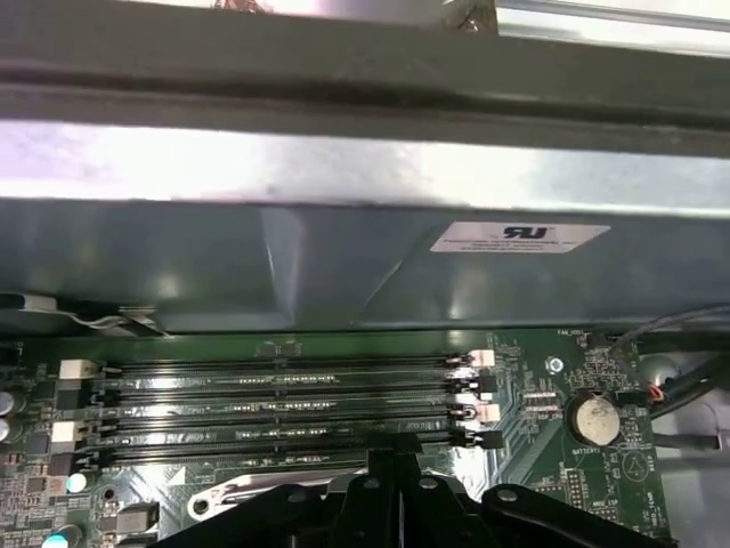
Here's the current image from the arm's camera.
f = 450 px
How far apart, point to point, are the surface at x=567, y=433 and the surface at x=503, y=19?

About 9.3 inches.

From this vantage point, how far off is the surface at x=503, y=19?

About 10.6 inches.

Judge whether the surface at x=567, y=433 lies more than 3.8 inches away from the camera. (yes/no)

Yes.

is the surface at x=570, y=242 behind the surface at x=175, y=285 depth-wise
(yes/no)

No.

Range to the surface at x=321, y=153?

About 1.6 inches.

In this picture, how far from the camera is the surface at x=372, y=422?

About 7.1 inches.

